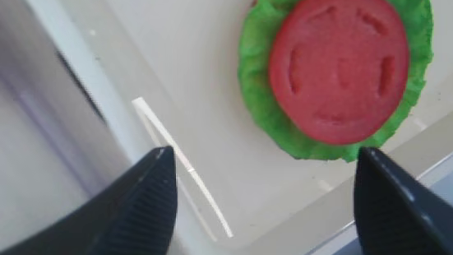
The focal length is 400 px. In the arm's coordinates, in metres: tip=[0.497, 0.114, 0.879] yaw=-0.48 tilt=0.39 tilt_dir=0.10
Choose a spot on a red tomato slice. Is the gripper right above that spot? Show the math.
Red tomato slice: pixel (339, 67)
Where the gripper would land: (203, 93)
Error right in the image: about 0.064 m
Error up in the image: about 0.016 m
Image right, in the arm's axes = (cos(yaw), sin(yaw)) = (cos(-0.48), sin(-0.48)) = (0.887, -0.462)
Image up, in the arm's axes = (-sin(yaw), cos(yaw)) = (0.462, 0.887)
Move = error right * image right + error up * image up = 0.064 * (0.887, -0.462) + 0.016 * (0.462, 0.887) = (0.064, -0.015) m
Goal = tip + move = (0.497, 0.114) + (0.064, -0.015) = (0.561, 0.099) m
Length of the move = sqrt(0.064^2 + (-0.015)^2) = 0.066 m
Lined up (within 0.02 m)? 0.066 >= 0.02, so no
